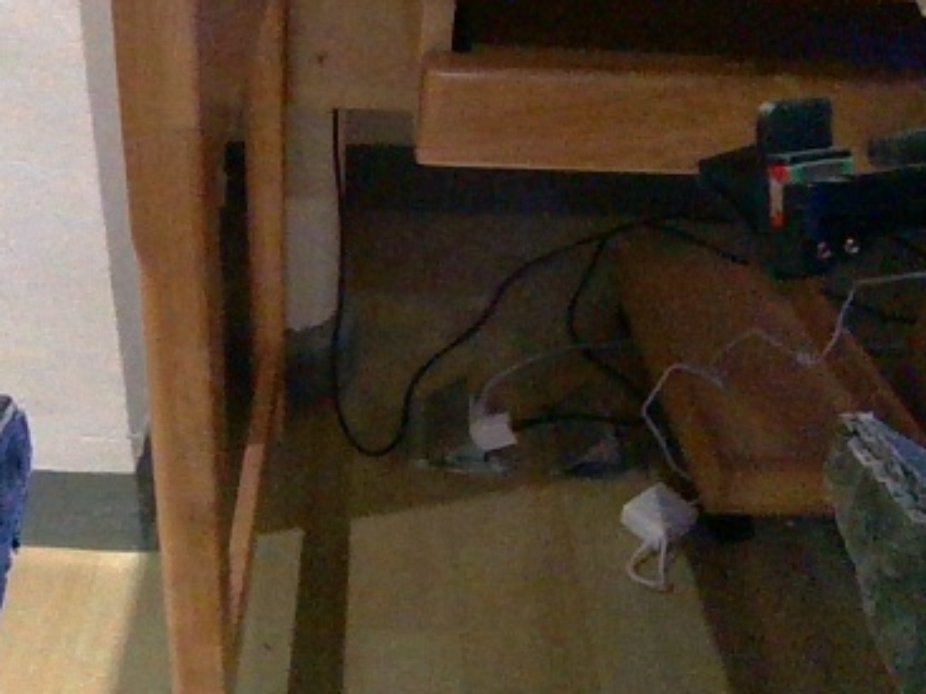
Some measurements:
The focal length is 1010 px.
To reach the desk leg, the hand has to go left.
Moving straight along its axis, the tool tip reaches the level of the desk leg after 34.4 cm.
